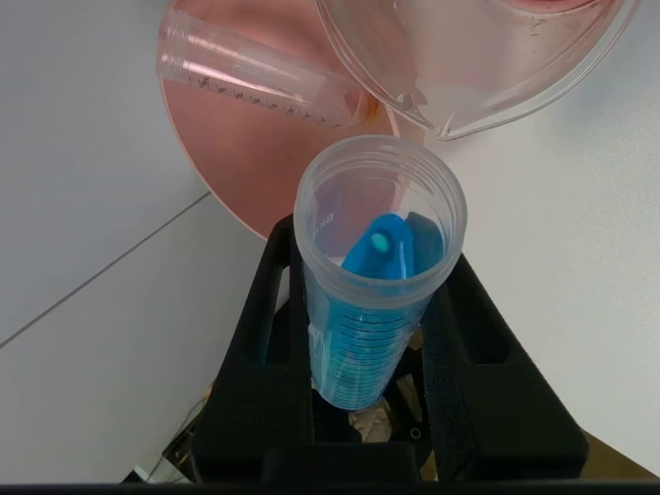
Measure the width of the test tube located at (211,60) from the image.
Approximately 2.9 centimeters.
What is the longest measurement of the test tube located at (211,60)?
Approximately 11.1 centimeters.
Say the depth of the test tube located at (211,60).
Approximately 20.7 centimeters.
